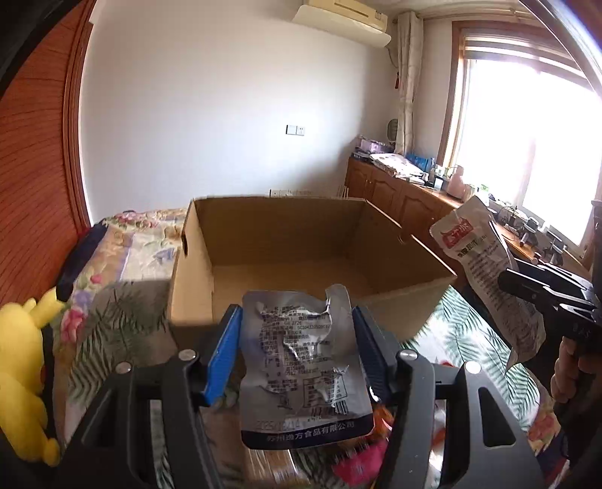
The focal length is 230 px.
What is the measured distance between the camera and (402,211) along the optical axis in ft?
5.183

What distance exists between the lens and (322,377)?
91 millimetres

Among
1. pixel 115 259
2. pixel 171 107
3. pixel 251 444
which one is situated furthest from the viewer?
pixel 171 107

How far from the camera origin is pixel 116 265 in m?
0.619

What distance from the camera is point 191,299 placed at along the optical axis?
205 mm

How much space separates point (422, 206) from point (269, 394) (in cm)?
159.9

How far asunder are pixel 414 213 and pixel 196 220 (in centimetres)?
151.5

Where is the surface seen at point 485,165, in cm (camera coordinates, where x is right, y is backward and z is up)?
(142.9, -126.5, 65.2)

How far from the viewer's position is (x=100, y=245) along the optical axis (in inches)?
26.40

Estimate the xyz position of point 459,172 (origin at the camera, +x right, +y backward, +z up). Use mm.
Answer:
(1140, -1294, 555)

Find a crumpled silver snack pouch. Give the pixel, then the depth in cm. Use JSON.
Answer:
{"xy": [301, 372], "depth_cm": 9.2}

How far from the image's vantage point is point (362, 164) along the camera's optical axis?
193.3 centimetres

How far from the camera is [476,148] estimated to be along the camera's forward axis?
1311 millimetres

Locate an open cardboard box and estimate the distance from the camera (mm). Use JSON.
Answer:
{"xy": [286, 241], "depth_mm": 402}

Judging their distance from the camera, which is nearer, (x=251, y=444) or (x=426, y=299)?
(x=251, y=444)

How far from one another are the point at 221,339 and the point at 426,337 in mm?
331

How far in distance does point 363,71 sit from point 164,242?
2171mm

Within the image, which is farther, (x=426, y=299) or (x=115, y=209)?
(x=115, y=209)

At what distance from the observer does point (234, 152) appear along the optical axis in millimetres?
1743

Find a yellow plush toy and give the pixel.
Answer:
(19, 361)
